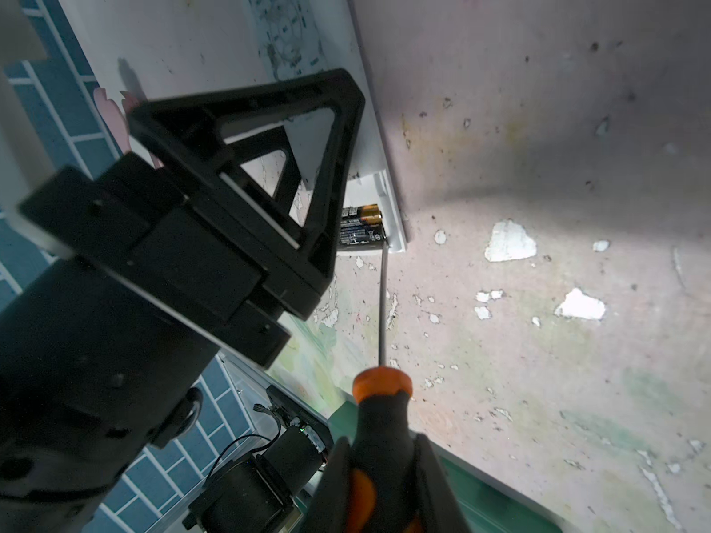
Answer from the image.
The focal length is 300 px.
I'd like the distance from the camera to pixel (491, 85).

0.103m.

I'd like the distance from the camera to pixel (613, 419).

0.119m.

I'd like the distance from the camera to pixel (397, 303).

0.183m.

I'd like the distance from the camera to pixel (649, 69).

0.076m.

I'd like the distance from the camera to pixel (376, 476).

0.066m.

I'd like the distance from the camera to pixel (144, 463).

0.563m.

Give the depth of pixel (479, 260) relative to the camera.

0.133m.

